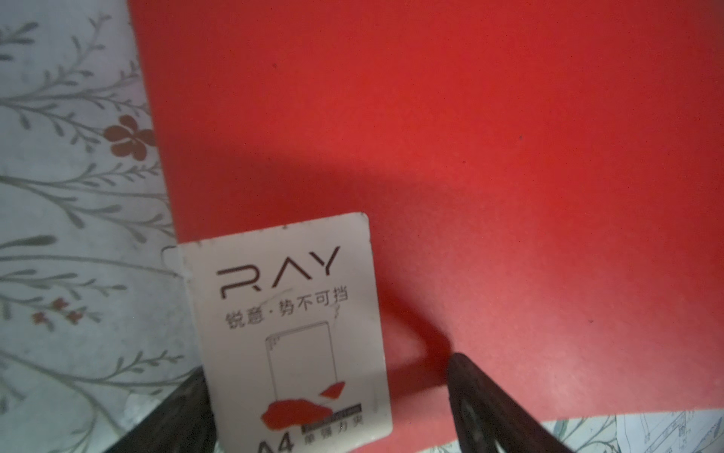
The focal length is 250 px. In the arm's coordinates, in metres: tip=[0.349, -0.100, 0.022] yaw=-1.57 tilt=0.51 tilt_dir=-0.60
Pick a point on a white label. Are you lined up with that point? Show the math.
White label: pixel (283, 288)
Spot straight below the gripper: (338, 371)
Error right in the picture ≈ -0.020 m
Error up in the picture ≈ 0.033 m
Picture right, in the arm's axes = (cos(yaw), sin(yaw)) = (cos(-1.57), sin(-1.57)) = (0.001, -1.000)
Picture up, in the arm's axes = (-sin(yaw), cos(yaw)) = (1.000, 0.001)
Move = error right * picture right + error up * picture up = -0.020 * (0.001, -1.000) + 0.033 * (1.000, 0.001) = (0.033, 0.020) m
New position = tip + move = (0.349, -0.100) + (0.033, 0.020) = (0.382, -0.080) m
Distance to move = sqrt(0.033^2 + 0.020^2) = 0.039 m
Lined up (within 0.02 m)? 0.039 >= 0.02, so no
